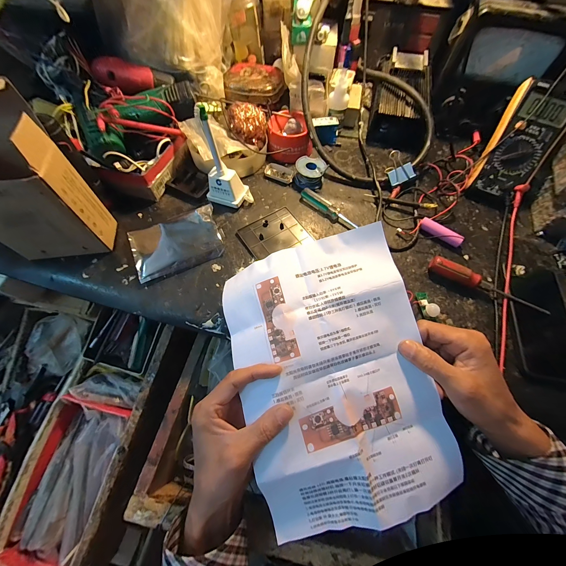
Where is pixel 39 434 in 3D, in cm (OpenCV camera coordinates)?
(-36.1, 22.5, 36.9)

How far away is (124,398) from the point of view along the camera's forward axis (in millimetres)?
389

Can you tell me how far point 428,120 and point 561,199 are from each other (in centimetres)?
23.7

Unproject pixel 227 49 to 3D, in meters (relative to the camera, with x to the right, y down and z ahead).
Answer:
(-0.117, -0.490, 0.523)

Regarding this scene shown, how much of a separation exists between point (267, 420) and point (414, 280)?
279mm

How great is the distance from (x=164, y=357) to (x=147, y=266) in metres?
0.146

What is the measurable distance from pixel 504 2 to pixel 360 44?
8.60 inches

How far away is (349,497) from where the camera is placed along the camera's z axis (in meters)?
0.249

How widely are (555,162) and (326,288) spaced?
0.449m

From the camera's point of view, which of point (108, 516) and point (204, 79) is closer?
point (108, 516)

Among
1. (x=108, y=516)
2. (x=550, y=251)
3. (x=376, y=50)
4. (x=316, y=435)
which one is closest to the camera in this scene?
(x=316, y=435)

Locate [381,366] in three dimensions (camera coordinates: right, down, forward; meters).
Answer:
(0.107, 0.091, 0.270)

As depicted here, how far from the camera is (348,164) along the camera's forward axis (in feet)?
1.544

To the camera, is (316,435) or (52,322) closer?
(316,435)

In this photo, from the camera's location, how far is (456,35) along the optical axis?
0.422 meters

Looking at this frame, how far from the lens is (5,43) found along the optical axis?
43.4 centimetres

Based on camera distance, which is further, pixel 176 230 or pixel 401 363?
pixel 176 230

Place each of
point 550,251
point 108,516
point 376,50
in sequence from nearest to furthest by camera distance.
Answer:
1. point 108,516
2. point 550,251
3. point 376,50

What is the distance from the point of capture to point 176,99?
1.257 ft

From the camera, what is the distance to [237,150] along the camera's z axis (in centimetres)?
40.3

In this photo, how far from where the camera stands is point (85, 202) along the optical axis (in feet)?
1.031

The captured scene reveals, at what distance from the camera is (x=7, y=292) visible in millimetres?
347

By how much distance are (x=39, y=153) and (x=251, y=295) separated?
0.846 feet
